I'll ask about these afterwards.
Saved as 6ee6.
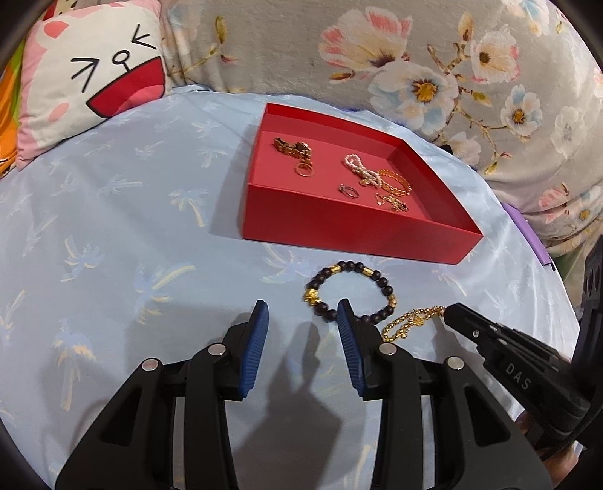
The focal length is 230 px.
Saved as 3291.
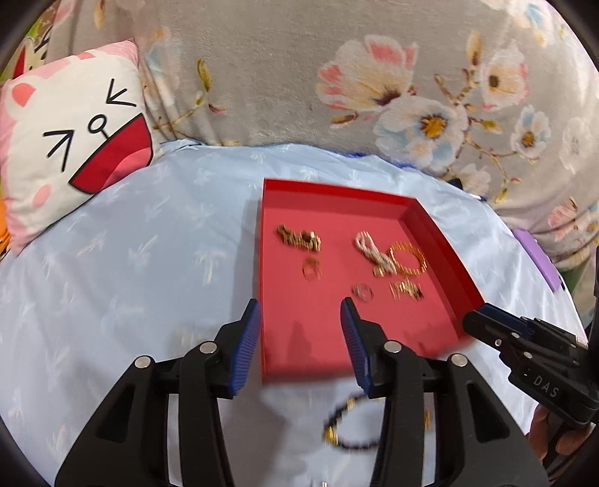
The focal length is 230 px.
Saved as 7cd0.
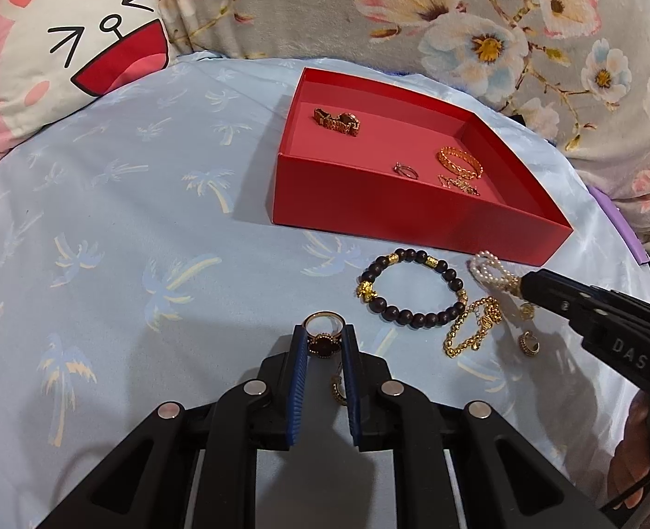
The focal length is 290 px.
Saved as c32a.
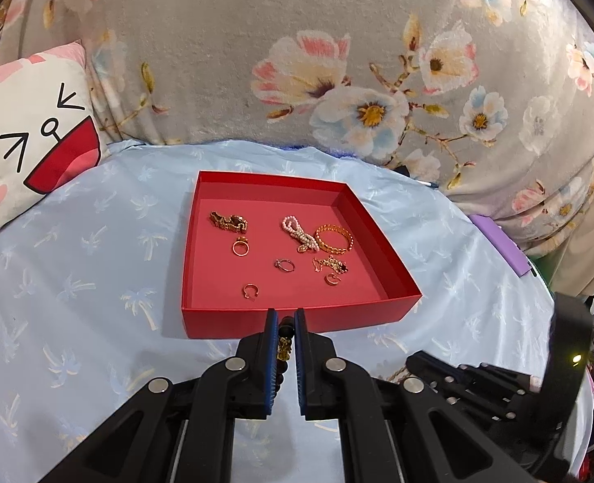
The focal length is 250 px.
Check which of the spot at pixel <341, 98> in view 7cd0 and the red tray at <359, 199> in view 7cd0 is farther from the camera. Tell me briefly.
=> The spot at pixel <341, 98> in view 7cd0 is deeper.
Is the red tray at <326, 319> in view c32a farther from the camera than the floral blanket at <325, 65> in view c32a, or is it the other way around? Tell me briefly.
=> The floral blanket.
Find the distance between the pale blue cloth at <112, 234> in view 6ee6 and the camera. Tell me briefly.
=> The camera is 138 mm from the pale blue cloth at <112, 234> in view 6ee6.
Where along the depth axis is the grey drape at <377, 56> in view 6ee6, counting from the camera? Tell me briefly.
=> Roughly 355 mm.
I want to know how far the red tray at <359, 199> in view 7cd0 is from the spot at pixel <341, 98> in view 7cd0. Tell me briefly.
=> They're about 235 mm apart.
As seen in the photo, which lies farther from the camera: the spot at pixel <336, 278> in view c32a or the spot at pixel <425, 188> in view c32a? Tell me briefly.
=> The spot at pixel <425, 188> in view c32a is farther.
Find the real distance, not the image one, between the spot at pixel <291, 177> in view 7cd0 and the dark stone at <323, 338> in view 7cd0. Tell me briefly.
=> About 85 mm, straight-line.
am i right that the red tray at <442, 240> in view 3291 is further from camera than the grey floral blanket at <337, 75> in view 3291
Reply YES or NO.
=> NO
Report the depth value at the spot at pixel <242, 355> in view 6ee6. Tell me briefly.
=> Maybe 75 mm.
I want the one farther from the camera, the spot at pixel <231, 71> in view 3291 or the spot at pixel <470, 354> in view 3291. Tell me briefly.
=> It's the spot at pixel <231, 71> in view 3291.
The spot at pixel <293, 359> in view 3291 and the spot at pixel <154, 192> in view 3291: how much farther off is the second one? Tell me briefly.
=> Roughly 123 mm.
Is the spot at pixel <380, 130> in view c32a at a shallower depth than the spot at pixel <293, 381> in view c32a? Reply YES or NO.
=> NO
